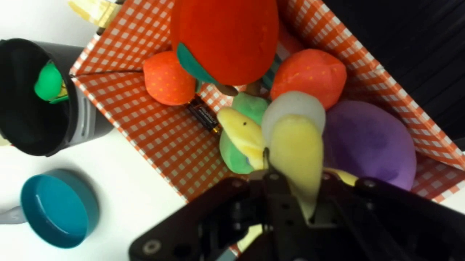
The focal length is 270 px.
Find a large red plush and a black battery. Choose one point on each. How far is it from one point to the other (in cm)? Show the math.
Large red plush: at (225, 40), depth: about 17.1 cm
Black battery: at (205, 114), depth: about 30.6 cm
Gap across the image: about 4.8 cm
Depth gap = 30.6 - 17.1 = 13.5 cm
Straight-line distance = sqrt(gap across the image^2 + depth gap^2) = sqrt(4.8^2 + 13.5^2) = 14.3 cm
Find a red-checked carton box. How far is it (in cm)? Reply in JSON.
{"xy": [145, 127], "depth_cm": 24.9}
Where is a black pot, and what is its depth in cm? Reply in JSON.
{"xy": [82, 105], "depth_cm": 25.5}
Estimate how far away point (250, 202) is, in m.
0.119
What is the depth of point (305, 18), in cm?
19.6
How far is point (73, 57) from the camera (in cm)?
26.1
